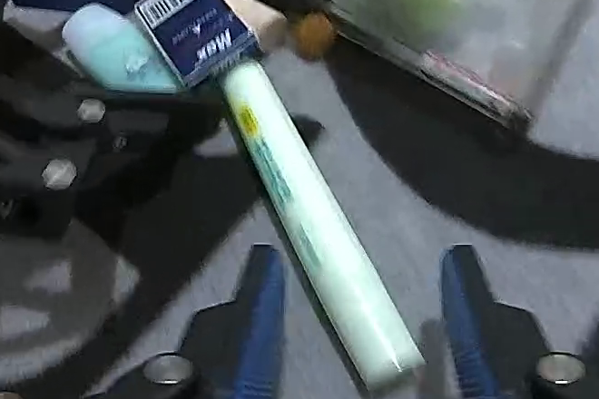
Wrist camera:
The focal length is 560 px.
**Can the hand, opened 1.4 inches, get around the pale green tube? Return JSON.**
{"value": true}

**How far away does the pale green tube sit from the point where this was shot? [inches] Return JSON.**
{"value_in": 5.0}

